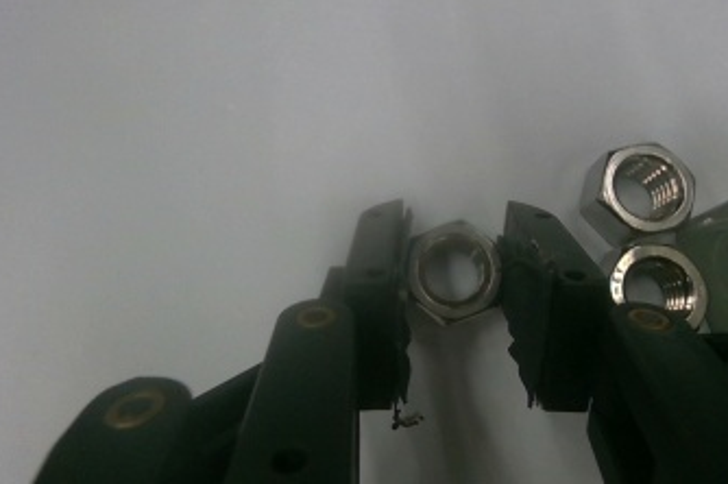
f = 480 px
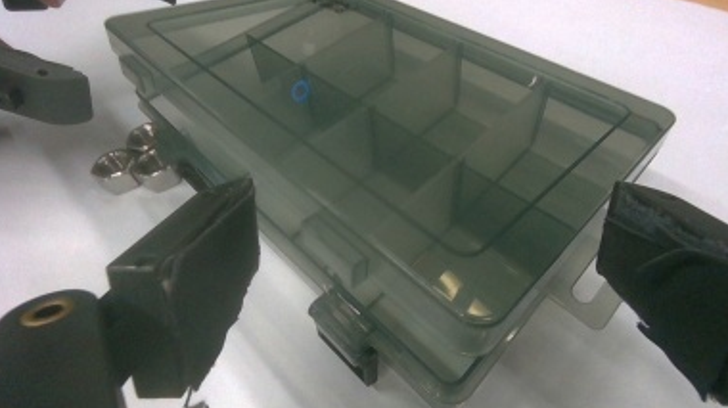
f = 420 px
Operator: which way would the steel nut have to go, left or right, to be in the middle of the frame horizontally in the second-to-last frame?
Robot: Left
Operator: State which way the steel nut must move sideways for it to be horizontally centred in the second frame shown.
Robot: Right
